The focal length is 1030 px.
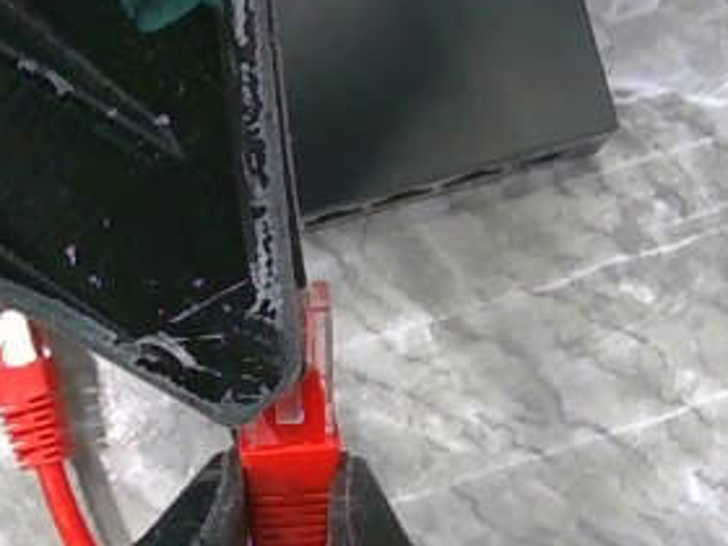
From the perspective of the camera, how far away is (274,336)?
0.12m

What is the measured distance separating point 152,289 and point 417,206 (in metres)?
0.12

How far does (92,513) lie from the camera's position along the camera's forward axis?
0.22m

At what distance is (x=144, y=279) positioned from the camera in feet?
0.36

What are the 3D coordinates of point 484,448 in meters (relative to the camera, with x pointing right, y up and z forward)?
(0.026, -0.038, 0.219)

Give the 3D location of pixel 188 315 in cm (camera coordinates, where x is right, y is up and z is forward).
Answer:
(-1.9, -0.5, 11.2)

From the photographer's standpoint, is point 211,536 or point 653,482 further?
point 653,482

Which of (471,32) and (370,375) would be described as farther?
(370,375)

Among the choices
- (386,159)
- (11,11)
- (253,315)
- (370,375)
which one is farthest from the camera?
(370,375)

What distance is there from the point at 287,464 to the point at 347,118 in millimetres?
87

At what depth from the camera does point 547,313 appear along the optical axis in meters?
0.22

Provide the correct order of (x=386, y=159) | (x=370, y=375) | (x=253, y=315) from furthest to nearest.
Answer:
(x=370, y=375) > (x=386, y=159) > (x=253, y=315)

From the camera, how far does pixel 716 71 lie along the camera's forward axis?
0.731ft

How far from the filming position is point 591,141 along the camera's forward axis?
20.1 cm

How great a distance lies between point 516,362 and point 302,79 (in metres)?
0.07

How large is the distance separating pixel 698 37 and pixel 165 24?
15.8 cm

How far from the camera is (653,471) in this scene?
0.22m

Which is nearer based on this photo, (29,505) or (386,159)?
(386,159)

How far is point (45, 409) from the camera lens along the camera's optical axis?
0.21 meters

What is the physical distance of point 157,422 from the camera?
0.22 m

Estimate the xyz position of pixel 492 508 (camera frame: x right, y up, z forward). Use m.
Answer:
(0.028, -0.051, 0.217)

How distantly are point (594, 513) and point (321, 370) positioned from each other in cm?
10.6

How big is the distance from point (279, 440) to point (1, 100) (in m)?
0.06
